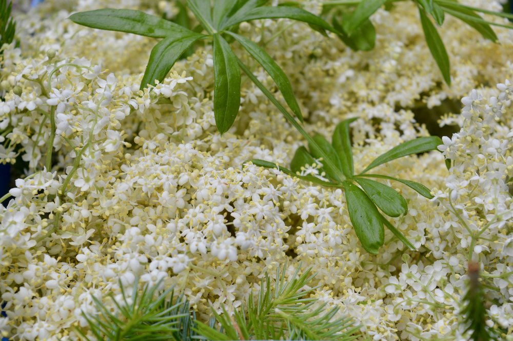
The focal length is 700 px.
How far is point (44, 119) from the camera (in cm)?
17.7
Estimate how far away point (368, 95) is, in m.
0.22
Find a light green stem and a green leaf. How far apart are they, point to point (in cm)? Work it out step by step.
Light green stem: at (290, 119), depth ≈ 18.4 cm
Green leaf: at (129, 22), depth ≈ 18.3 cm
Offset across the image ≈ 4.9 cm
Depth offset = 18.4 − 18.3 = 0.1 cm
Straight-line distance = √(offset across the image² + depth offset²) = √(4.9² + 0.1²) = 4.9 cm
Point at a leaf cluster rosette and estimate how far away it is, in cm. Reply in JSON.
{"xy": [367, 187], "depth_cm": 17.6}
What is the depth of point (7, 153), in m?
0.18
